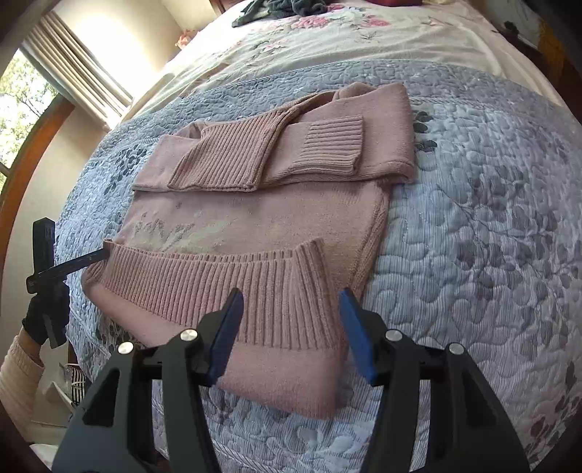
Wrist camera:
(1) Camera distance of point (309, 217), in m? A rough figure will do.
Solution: It's about 0.22m away.
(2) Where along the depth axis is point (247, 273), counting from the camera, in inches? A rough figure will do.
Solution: It's about 8in away.
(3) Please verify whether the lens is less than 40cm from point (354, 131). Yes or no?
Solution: yes
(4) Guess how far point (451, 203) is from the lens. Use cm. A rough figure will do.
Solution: Depth: 17cm.
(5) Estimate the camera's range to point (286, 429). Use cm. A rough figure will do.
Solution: About 15cm from the camera.
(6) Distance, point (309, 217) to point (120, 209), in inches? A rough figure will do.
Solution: Best guess: 17in.
